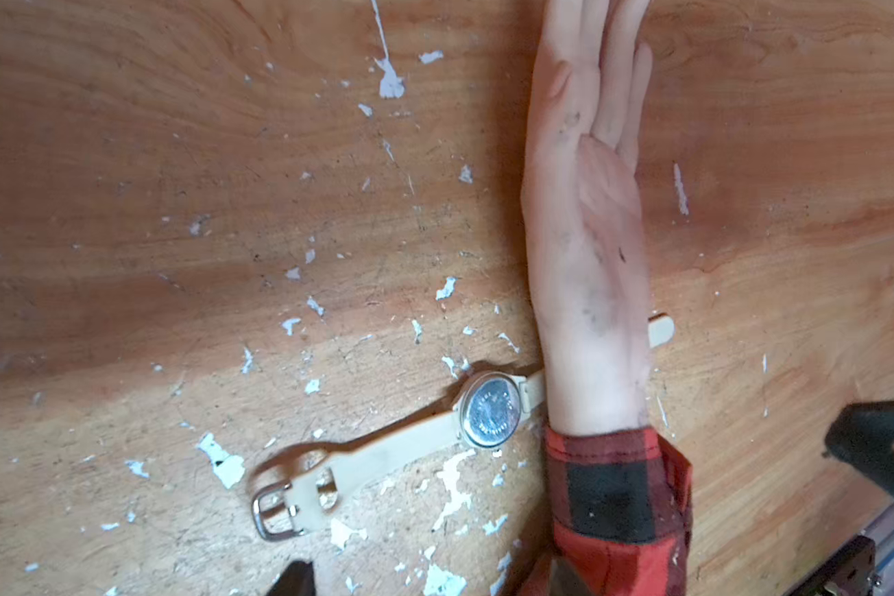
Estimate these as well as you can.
[request] Give the horizontal direction the plaid sleeve at [618, 479] has to move in to be centred in the image.
[reply] left
[request] the spot where the plaid sleeve at [618, 479] is: what camera-relative move (left/right, up/down, forward/back) gets the cream-strapped wristwatch at [499, 396] there?
[reply] 5 centimetres to the right, 3 centimetres down, 1 centimetre back
